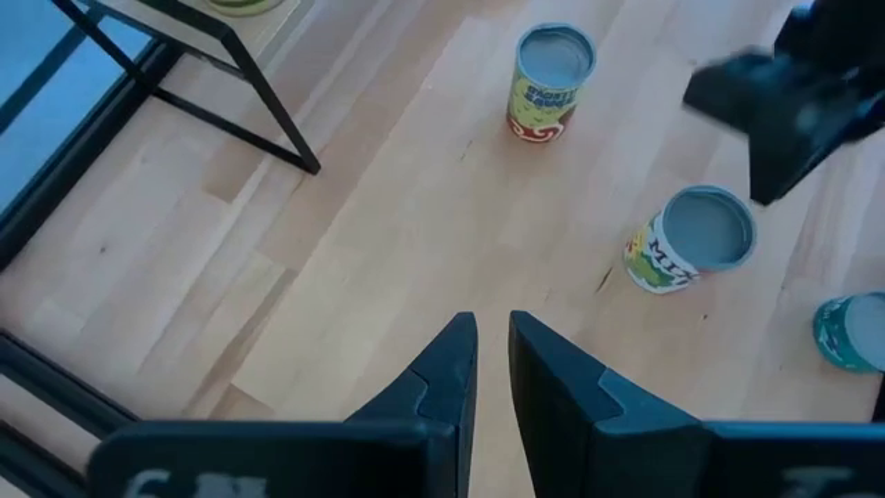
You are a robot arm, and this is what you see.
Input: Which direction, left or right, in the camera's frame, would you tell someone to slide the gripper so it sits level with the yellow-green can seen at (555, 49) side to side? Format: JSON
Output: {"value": "right"}
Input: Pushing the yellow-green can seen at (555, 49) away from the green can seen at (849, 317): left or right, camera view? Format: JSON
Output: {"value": "left"}
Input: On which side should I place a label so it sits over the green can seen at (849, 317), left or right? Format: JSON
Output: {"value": "right"}
